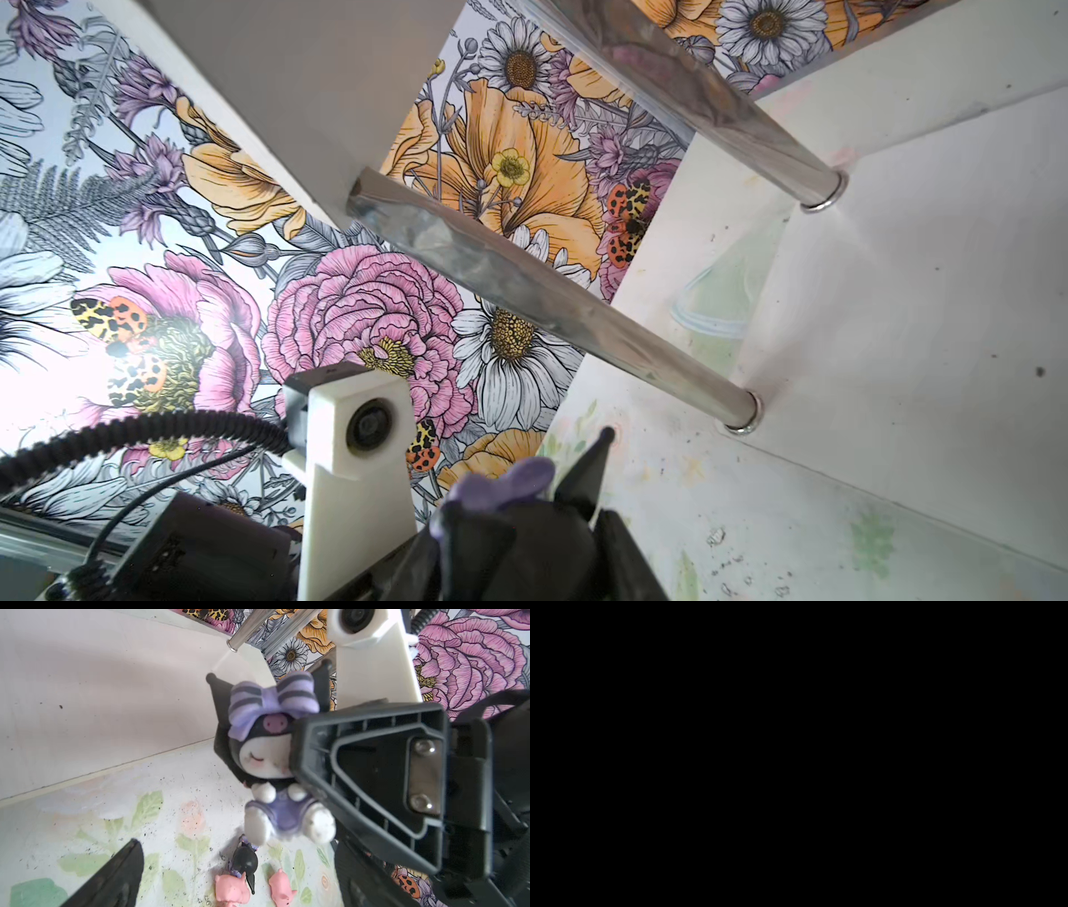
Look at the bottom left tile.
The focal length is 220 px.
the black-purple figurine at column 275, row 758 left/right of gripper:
Right.
